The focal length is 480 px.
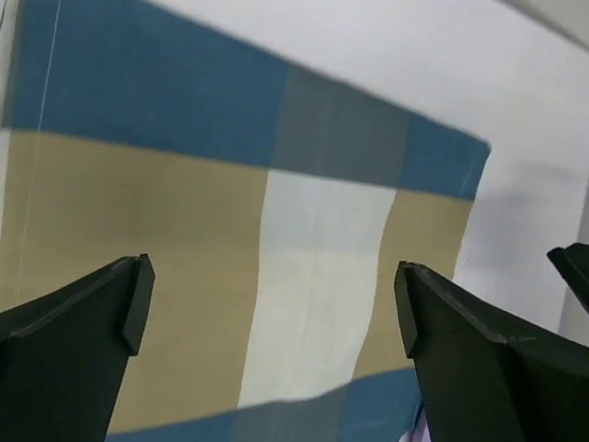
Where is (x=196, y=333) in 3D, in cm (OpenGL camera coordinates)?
(-7.5, -8.6, -36.9)

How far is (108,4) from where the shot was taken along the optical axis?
0.287 metres

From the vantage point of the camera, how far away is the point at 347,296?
0.463 m

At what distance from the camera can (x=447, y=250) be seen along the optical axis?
1.810 ft

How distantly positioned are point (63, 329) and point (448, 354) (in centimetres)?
8.4

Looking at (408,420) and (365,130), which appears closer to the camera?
(365,130)

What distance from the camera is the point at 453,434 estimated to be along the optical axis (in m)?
0.105

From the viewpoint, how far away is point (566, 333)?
31.76 inches

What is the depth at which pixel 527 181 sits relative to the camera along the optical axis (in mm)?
636

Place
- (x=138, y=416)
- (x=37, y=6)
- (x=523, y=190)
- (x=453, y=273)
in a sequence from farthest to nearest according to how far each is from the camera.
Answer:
(x=523, y=190), (x=453, y=273), (x=138, y=416), (x=37, y=6)

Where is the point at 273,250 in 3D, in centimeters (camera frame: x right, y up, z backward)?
(-1.7, -2.4, -39.9)

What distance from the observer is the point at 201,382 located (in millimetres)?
381

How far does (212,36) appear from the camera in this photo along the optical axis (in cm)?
33.1

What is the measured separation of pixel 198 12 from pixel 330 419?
389 mm

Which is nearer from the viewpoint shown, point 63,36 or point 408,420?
point 63,36

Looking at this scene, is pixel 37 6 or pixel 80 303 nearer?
pixel 80 303

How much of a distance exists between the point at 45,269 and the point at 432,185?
0.376m

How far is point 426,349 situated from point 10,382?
0.094 meters

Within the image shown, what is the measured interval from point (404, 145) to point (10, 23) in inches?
13.40

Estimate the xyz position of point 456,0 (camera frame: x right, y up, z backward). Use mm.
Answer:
(164, 223, -483)

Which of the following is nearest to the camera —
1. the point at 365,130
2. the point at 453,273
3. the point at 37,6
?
the point at 37,6

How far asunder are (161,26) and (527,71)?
46.7cm

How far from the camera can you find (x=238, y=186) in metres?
0.367
